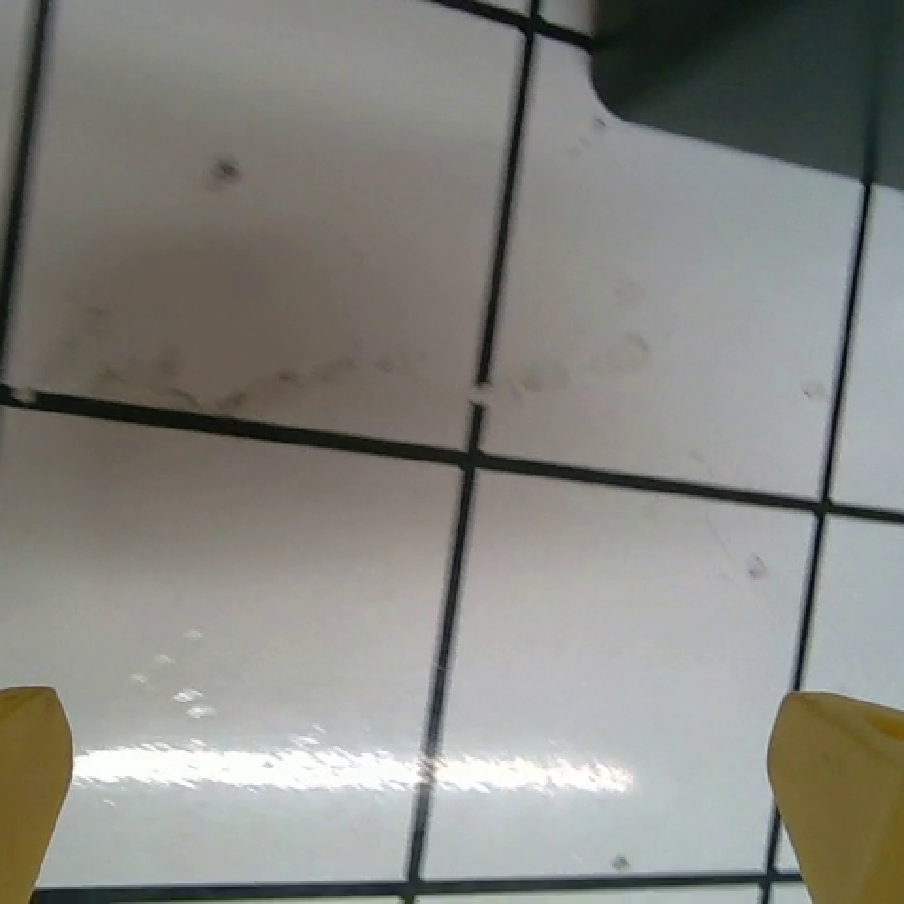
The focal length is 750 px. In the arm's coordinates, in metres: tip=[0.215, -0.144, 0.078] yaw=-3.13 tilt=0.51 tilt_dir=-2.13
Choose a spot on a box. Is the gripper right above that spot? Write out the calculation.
Box: pixel (752, 78)
Going straight down, the gripper lands at: (321, 602)
Offset right in the picture ≈ 0.082 m
Offset up in the picture ≈ 0.109 m
Picture right, in the arm's axes = (cos(yaw), sin(yaw)) = (cos(-3.13), sin(-3.13)) = (-1.000, -0.012)
Picture up, in the arm's axes = (-sin(yaw), cos(yaw)) = (0.012, -1.000)
Move = offset right × picture right + offset up × picture up = 0.082 × (-1.000, -0.012) + 0.109 × (0.012, -1.000) = (-0.081, -0.110) m
Target = tip + move = (0.215, -0.144) + (-0.081, -0.110) = (0.134, -0.254) m
Distance to move = √((-0.081)² + (-0.110)²) = 0.137 m
Lined up (within 0.02 m)? 0.137 ≥ 0.02, so no
